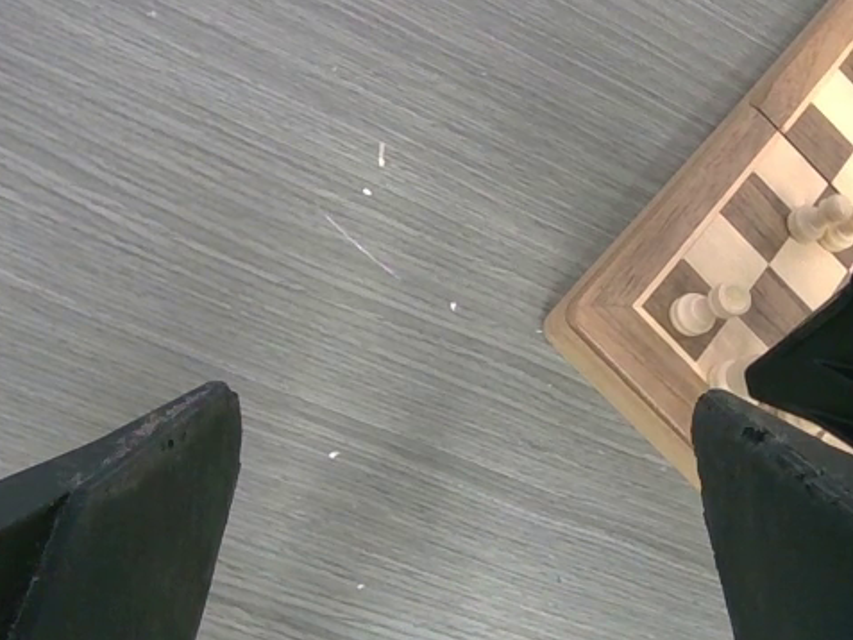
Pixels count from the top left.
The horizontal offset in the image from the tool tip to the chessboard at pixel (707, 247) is 10cm to the right.
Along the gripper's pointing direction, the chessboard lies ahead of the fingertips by 14cm.
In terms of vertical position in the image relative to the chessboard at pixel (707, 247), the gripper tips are further down.
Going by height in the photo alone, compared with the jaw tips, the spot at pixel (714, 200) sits higher.
